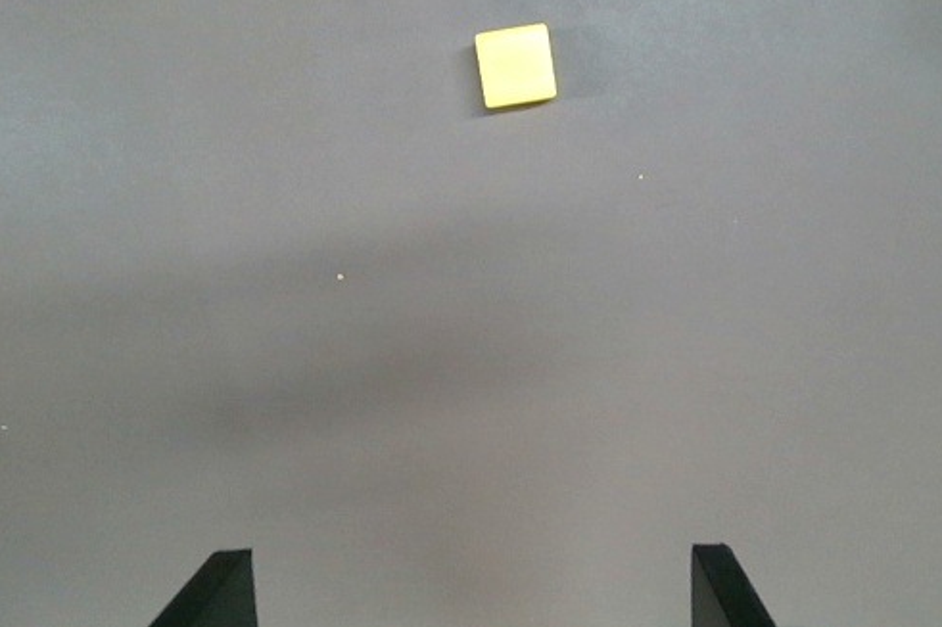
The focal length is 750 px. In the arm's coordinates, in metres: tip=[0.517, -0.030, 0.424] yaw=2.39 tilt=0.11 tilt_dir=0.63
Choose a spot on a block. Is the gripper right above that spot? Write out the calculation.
Block: at (515, 68)
Spot straight below the gripper: (513, 248)
Error right in the picture ≈ 0.003 m
Error up in the picture ≈ 0.131 m
Picture right, in the arm's axes = (cos(yaw), sin(yaw)) = (cos(2.39), sin(2.39)) = (-0.731, 0.683)
Picture up, in the arm's axes = (-sin(yaw), cos(yaw)) = (-0.683, -0.731)
Move = error right × picture right + error up × picture up = 0.003 × (-0.731, 0.683) + 0.131 × (-0.683, -0.731) = (-0.092, -0.094) m
Goal = tip + move = (0.517, -0.030) + (-0.092, -0.094) = (0.425, -0.124) m
Length of the move = √((-0.092)² + (-0.094)²) = 0.132 m
Lined up (within 0.02 m)? 0.132 ≥ 0.02, so no
